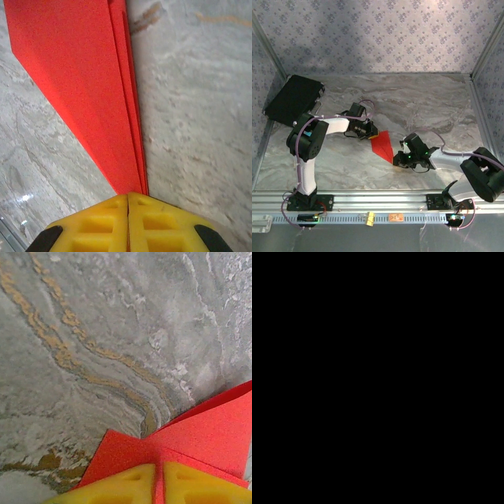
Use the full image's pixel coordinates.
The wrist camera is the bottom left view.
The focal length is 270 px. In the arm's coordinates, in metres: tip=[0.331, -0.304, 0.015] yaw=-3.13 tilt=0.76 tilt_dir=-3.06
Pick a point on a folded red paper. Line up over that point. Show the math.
Folded red paper: at (218, 430)
Going straight down, the gripper lands at: (152, 474)
Gap right in the image ≈ 0.034 m
Gap up in the image ≈ 0.005 m
Image right, in the arm's axes = (cos(yaw), sin(yaw)) = (cos(-3.13), sin(-3.13)) = (-1.000, -0.012)
Image up, in the arm's axes = (-sin(yaw), cos(yaw)) = (0.012, -1.000)
Move = gap right × image right + gap up × image up = 0.034 × (-1.000, -0.012) + 0.005 × (0.012, -1.000) = (-0.034, -0.005) m
Target = tip + move = (0.331, -0.304) + (-0.034, -0.005) = (0.297, -0.309) m
Distance to move = √((-0.034)² + (-0.005)²) = 0.034 m
Lined up before the move (within 0.02 m)? 0.034 ≥ 0.02, so no
